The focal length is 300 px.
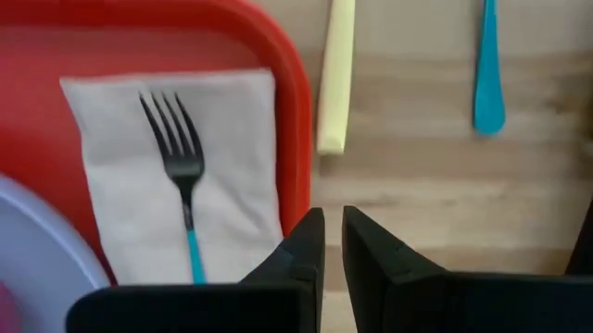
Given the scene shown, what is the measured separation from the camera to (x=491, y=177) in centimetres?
21.6

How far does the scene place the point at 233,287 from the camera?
0.115ft

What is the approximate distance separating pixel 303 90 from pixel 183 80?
0.069 meters

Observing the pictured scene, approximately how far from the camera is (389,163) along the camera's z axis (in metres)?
0.212

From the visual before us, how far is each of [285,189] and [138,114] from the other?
0.330ft

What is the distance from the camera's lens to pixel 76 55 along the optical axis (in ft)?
0.597

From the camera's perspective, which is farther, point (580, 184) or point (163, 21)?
point (580, 184)

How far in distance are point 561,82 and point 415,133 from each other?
0.322 ft

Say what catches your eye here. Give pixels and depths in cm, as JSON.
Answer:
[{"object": "yellow handle", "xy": [335, 75], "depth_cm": 18.0}, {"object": "teal handle", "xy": [487, 64], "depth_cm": 18.9}, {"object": "teal-handled fork", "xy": [181, 176], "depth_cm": 19.3}]

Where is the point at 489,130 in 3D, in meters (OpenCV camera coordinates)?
(0.127, -0.026, 0.203)

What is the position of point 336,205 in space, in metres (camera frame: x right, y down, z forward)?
(0.025, 0.028, 0.222)

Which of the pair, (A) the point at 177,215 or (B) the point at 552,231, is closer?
(A) the point at 177,215

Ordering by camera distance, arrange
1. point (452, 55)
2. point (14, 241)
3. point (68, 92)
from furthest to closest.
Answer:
1. point (14, 241)
2. point (452, 55)
3. point (68, 92)

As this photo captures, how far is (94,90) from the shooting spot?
16.8 centimetres

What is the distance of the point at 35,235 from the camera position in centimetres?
21.1

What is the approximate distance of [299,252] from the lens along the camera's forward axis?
7.0 centimetres

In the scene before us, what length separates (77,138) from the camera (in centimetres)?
20.0

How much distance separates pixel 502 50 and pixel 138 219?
0.259m
